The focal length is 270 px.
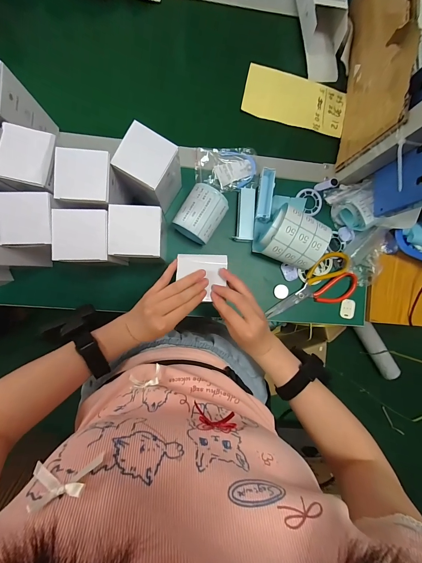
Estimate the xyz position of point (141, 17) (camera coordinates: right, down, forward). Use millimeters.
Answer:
(-151, -576, 594)

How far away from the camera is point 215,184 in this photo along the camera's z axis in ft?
1.817

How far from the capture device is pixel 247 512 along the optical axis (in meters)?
0.174

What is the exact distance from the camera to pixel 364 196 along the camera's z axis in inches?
20.83

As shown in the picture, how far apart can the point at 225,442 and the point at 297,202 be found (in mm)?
473

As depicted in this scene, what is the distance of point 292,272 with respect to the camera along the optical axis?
568mm

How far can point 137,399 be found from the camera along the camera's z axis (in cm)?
30.3

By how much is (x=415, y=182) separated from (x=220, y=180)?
33.2cm

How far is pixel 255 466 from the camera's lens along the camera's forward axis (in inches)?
8.04

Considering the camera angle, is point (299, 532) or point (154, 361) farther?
point (154, 361)

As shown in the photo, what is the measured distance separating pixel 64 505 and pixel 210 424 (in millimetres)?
112

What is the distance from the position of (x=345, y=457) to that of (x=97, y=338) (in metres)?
0.346

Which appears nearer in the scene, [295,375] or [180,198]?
[295,375]

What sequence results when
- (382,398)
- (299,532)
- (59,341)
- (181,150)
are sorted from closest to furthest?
(299,532)
(59,341)
(181,150)
(382,398)

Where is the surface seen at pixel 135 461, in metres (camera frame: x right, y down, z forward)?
(-0.054, 0.128, 0.194)

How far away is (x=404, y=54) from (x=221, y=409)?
0.545 m

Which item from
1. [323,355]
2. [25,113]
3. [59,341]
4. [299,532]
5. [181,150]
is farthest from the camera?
[323,355]

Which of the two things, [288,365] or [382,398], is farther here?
[382,398]

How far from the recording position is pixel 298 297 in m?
0.560

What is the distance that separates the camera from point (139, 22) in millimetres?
600

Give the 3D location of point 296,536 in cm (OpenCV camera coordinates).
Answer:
(5.2, 15.5, 16.6)

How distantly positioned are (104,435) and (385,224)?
0.580m

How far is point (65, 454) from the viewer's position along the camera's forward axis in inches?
7.78
